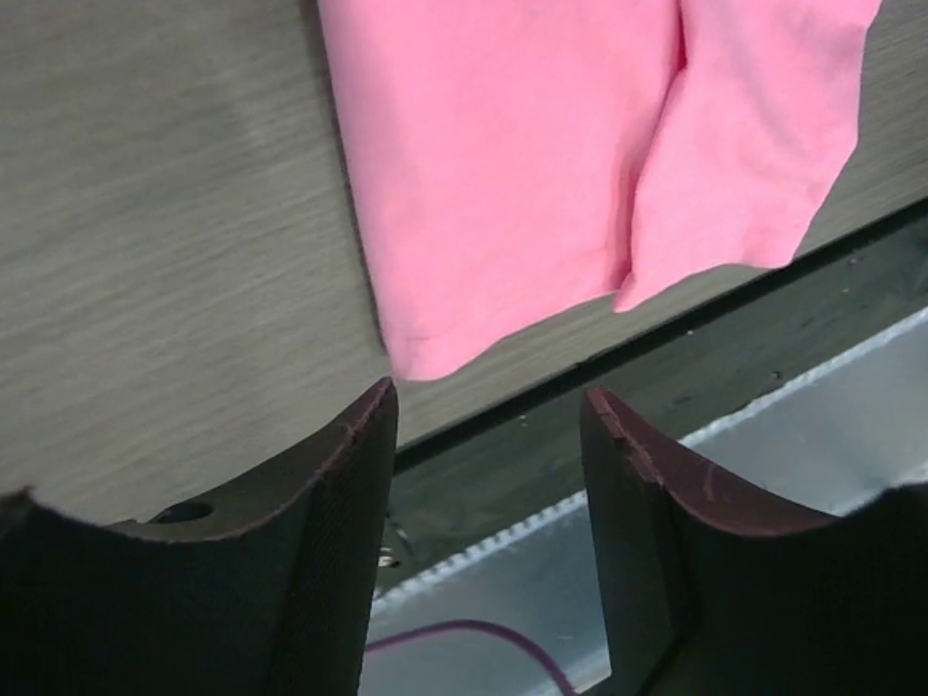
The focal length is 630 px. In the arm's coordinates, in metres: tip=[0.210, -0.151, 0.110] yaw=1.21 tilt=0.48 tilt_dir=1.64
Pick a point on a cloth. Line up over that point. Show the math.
Cloth: pixel (589, 111)
Spot straight below the gripper: (382, 221)
Offset right in the picture ≈ 0.083 m
Offset up in the picture ≈ 0.021 m
Picture right, in the arm's axes = (cos(yaw), sin(yaw)) = (cos(1.21), sin(1.21)) = (0.353, 0.936)
Picture up, in the arm's axes = (-sin(yaw), cos(yaw)) = (-0.936, 0.353)
Move = offset right * picture right + offset up * picture up = 0.083 * (0.353, 0.936) + 0.021 * (-0.936, 0.353) = (0.010, 0.085) m
Goal = tip + move = (0.210, -0.151) + (0.010, 0.085) = (0.220, -0.066) m
Length of the move = sqrt(0.010^2 + 0.085^2) = 0.086 m
Lined up before moving (within 0.02 m)? 0.086 >= 0.02, so no
